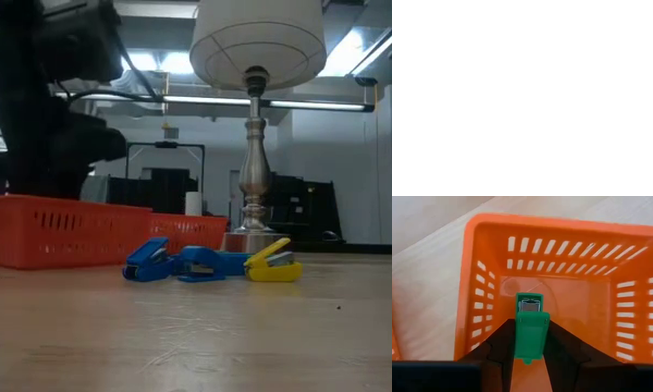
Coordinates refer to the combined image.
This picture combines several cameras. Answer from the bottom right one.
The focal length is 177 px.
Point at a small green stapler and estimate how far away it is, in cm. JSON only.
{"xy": [529, 338], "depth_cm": 9.4}
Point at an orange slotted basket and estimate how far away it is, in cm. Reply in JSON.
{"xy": [553, 225], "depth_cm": 8.0}
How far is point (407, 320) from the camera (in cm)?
13.1
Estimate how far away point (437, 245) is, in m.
0.14
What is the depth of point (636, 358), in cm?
11.1
